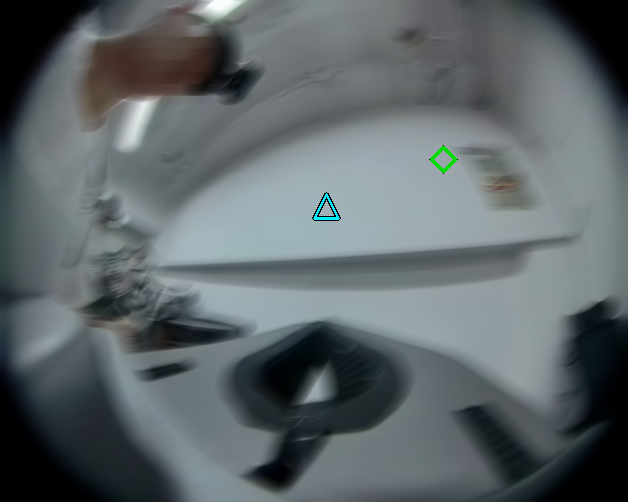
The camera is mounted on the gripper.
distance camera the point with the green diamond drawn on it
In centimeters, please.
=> 71.1 centimetres or so.
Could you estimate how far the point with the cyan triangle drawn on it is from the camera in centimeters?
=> Estimated at 88.4 centimetres.
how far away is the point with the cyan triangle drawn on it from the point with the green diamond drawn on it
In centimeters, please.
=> Looks like 86.2 centimetres.
